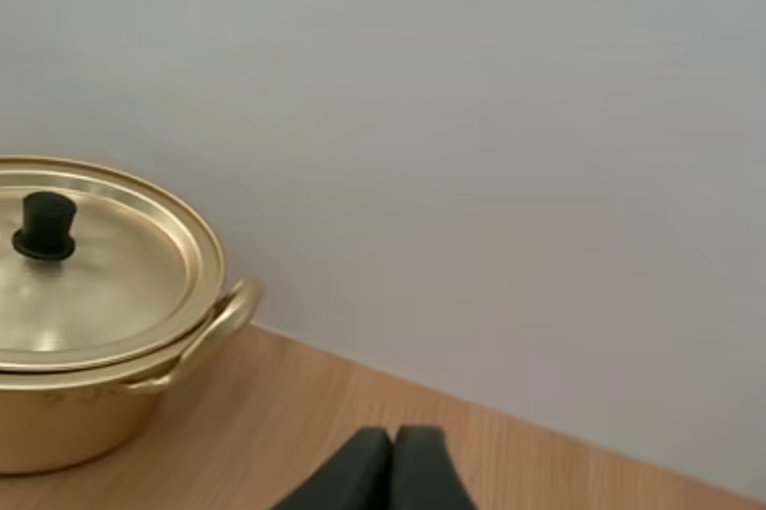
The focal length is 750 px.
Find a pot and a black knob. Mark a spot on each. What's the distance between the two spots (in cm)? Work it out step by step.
Pot: at (41, 295), depth ≈ 33.8 cm
Black knob: at (45, 241), depth ≈ 35.2 cm
Difference in the image plane ≈ 2.6 cm
Depth difference = 35.2 - 33.8 = 1.4 cm
Distance = sqrt(difference in the image plane^2 + depth difference^2) = sqrt(2.6^2 + 1.4^2) = 3.0 cm
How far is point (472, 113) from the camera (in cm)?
42.7
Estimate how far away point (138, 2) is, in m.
0.424
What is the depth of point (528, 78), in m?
0.416
